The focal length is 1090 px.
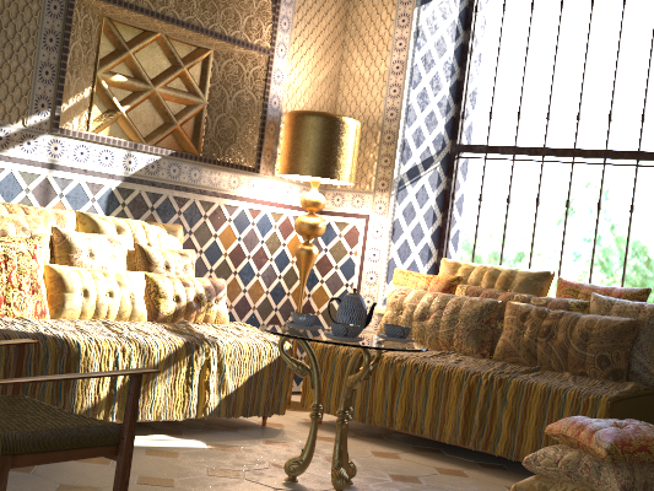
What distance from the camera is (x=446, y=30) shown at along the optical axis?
11309mm

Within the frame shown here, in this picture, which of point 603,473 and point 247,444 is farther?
point 247,444

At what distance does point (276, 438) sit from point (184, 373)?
979 millimetres

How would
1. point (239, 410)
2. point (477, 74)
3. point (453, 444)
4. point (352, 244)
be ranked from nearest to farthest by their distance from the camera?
point (239, 410) < point (453, 444) < point (352, 244) < point (477, 74)

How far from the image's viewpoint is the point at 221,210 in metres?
10.2

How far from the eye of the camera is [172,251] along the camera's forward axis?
9.16m

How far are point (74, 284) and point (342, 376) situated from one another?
256cm

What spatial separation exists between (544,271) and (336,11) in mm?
3608

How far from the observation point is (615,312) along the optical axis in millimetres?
8776

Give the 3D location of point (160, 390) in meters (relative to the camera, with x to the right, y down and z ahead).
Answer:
(-1.22, 1.07, 7.95)

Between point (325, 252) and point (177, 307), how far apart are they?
2.84 metres

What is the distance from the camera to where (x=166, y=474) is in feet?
22.3

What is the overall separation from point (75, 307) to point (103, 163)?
1578 mm

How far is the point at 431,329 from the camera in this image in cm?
945

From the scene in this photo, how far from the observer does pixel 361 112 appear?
11161 mm

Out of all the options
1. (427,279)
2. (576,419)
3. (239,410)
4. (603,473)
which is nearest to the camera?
(603,473)

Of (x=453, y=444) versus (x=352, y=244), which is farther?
(x=352, y=244)

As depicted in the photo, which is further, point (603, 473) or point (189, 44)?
point (189, 44)

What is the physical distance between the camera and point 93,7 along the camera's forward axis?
356 inches

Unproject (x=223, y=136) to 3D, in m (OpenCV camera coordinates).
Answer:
(-0.98, -1.04, 10.36)

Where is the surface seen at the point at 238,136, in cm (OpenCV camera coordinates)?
(-85, -104, 1042)

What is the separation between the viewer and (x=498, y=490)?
764cm

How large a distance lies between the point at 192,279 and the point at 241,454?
1.85m
